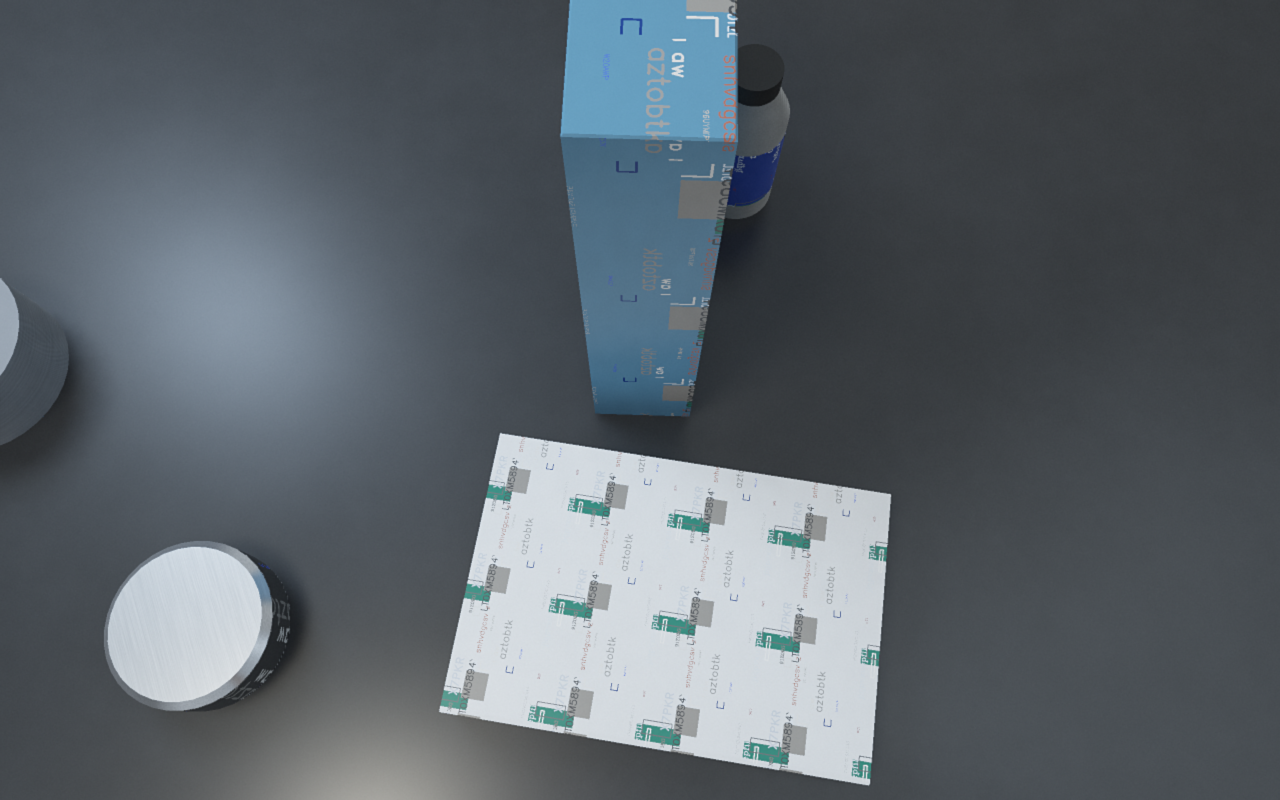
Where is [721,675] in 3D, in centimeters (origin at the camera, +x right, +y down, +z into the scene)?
(4.1, 13.7, 46.6)

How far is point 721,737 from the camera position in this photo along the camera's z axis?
456 mm

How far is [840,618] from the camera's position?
475 mm

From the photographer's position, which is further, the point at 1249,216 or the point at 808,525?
the point at 1249,216

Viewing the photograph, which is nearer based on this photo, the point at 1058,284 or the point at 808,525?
the point at 808,525

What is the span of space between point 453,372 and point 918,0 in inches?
16.25

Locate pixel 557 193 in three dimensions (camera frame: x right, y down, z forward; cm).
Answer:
(-5.3, -13.2, 59.7)

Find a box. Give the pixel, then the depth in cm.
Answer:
[648, 187], 31.6 cm

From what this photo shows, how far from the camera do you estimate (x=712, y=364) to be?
559 mm

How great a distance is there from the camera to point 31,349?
1.713 ft

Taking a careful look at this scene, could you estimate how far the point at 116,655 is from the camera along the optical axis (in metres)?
0.468

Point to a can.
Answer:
(196,627)

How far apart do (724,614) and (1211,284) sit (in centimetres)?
37.4

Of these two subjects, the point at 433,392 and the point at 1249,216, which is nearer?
the point at 433,392

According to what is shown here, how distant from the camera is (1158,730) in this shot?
492 millimetres

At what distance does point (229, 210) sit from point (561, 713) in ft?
1.237

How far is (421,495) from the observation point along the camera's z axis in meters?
0.532

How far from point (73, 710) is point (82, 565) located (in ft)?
0.253

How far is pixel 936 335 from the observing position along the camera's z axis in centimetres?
56.6
